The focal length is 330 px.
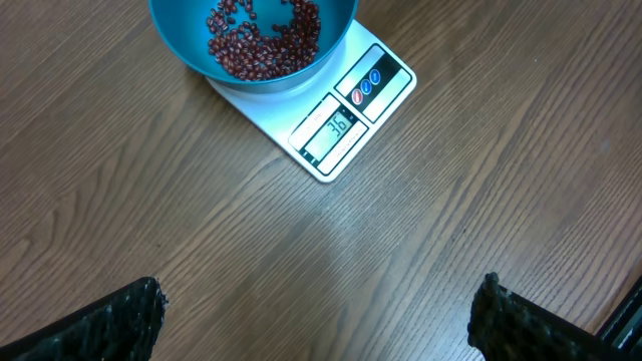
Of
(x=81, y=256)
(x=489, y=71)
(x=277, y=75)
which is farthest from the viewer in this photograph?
(x=489, y=71)

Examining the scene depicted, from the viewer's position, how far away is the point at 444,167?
1.137 ft

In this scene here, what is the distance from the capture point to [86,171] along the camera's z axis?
1.100 feet

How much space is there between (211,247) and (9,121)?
253 mm

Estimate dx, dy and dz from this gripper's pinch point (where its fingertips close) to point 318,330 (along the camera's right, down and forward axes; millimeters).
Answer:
(-3, 114, 227)

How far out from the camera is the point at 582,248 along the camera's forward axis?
340 mm

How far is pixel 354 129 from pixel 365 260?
13.3 centimetres

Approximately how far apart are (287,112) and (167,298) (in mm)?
220

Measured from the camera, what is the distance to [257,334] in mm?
320

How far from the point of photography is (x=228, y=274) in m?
0.326

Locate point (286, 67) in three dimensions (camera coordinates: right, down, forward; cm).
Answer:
(-3.4, -10.7, 30.6)

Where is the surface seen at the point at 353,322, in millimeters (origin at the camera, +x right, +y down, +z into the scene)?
(31, 141, 324)

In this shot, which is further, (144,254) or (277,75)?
(144,254)

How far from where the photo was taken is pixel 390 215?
1.112ft

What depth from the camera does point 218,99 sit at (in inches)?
13.72

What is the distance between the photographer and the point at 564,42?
0.369 meters

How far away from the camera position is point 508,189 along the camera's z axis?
0.346m

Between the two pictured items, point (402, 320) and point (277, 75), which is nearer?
point (277, 75)

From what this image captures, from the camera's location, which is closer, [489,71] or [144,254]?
[144,254]

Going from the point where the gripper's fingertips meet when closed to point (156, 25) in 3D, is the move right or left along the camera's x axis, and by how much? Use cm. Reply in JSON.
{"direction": "left", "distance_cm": 12.5}

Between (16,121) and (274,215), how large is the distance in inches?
11.42

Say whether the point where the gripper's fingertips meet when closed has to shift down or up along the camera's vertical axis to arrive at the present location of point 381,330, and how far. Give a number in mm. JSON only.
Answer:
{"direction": "down", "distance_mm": 115}

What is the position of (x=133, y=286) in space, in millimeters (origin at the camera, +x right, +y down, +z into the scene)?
(-49, 27, 84)

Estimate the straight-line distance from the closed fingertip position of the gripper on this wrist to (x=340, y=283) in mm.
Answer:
244

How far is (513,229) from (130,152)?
0.409 metres

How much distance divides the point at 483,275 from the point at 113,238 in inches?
14.91

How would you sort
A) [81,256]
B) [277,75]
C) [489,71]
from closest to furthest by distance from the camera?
[277,75] → [81,256] → [489,71]
